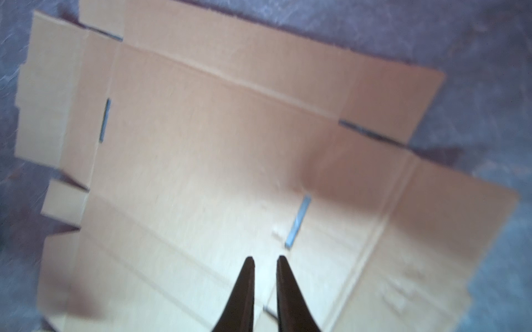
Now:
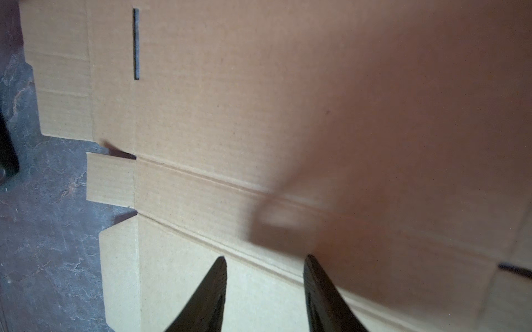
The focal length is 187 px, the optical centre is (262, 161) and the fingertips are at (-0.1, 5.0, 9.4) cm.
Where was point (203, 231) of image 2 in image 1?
[125, 255]
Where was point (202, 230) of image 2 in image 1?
[124, 254]
